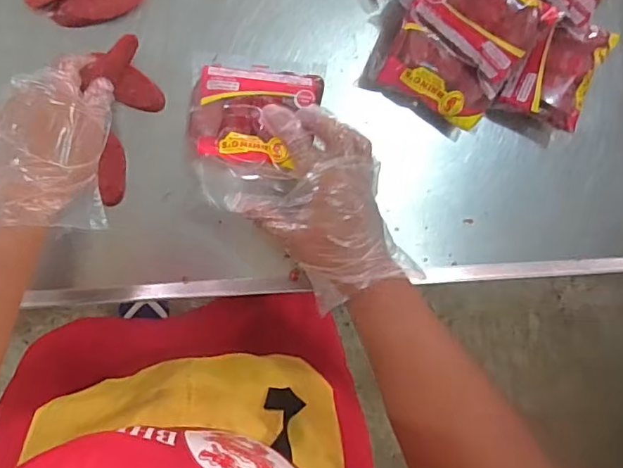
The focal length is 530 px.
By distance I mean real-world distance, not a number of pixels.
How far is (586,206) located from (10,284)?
2.134 ft

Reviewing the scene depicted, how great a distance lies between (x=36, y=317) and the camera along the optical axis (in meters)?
1.238

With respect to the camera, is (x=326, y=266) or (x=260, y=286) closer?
(x=326, y=266)

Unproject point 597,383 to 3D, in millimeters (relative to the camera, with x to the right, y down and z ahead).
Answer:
(796, 413, 1664)

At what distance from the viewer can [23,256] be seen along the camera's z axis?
41.4cm

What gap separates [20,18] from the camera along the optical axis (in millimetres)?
513

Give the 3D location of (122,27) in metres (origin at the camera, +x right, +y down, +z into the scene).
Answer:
(-0.205, -0.224, 0.540)

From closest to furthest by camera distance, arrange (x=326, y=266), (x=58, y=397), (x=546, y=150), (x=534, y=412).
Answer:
(x=326, y=266), (x=58, y=397), (x=546, y=150), (x=534, y=412)

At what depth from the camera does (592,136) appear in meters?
0.681

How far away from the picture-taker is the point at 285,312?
78.9 cm

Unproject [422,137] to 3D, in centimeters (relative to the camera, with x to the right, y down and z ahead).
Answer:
(12.7, -11.4, 63.3)

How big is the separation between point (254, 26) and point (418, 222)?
293 millimetres

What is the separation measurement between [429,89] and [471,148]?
99 mm

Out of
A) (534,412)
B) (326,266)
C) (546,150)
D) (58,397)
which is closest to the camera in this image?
(326,266)

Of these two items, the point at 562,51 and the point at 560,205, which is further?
the point at 560,205

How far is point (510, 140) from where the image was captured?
0.657 meters

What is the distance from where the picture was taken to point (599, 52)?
0.622 meters

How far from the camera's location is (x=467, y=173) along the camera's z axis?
2.131 ft

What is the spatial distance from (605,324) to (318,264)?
4.546 ft

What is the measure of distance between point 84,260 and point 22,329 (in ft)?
2.500

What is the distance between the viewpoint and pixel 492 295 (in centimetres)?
154.9

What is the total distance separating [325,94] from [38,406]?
0.480 meters

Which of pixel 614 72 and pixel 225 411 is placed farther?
pixel 614 72
